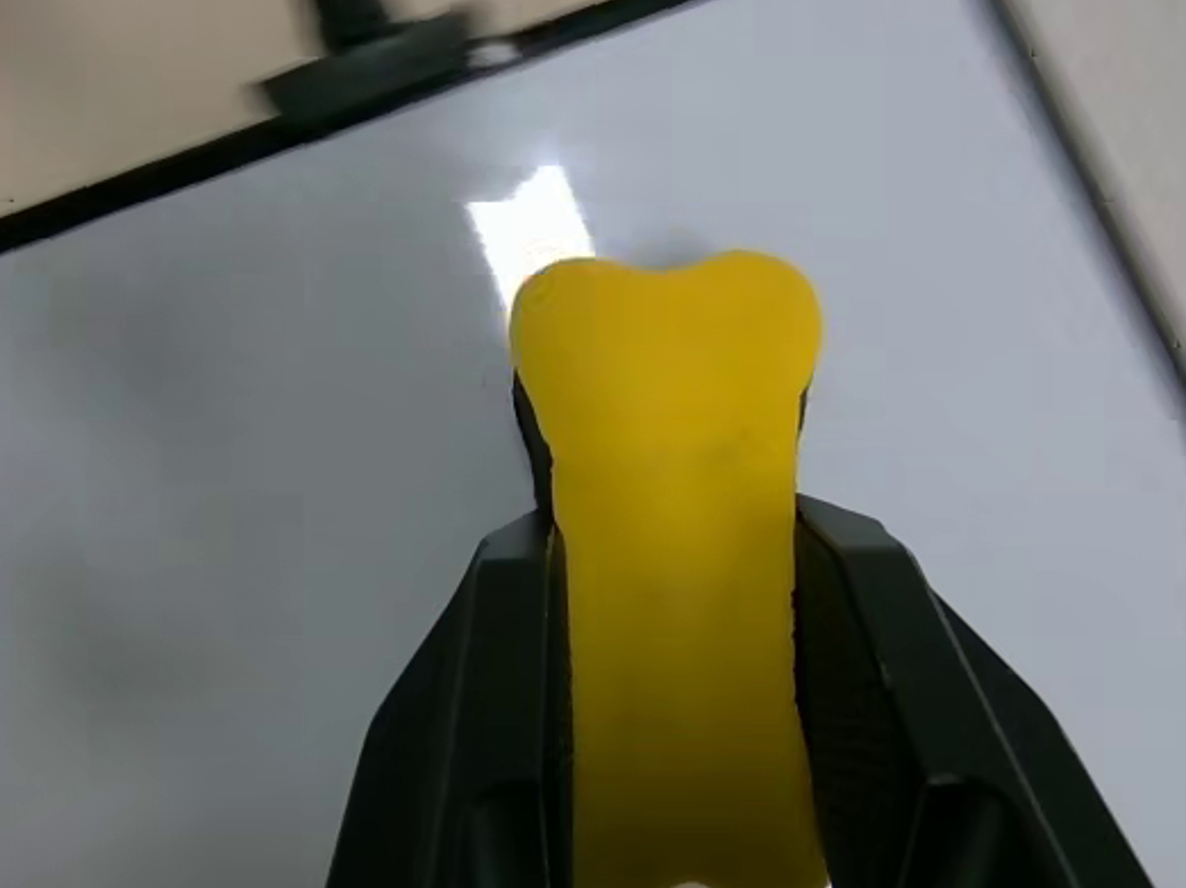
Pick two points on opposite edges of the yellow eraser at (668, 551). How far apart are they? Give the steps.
Real size ≈ 6.3 cm
Opposite edges: (665, 272), (672, 887)
Size in the image = sqrt((672 - 665)^2 + (887 - 272)^2) = 615 px
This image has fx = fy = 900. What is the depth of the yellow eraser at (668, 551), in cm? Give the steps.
Distance from the camera = focal length * real size / size in the image = 900 * 6.3 / 615 = 9.2 cm
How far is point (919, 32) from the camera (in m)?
0.122
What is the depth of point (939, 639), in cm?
7.1
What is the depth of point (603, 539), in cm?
9.1
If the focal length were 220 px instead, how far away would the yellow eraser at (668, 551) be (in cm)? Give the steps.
Distance from the camera = focal length * real size / size in the image = 220 * 6.3 / 615 = 2.3 cm
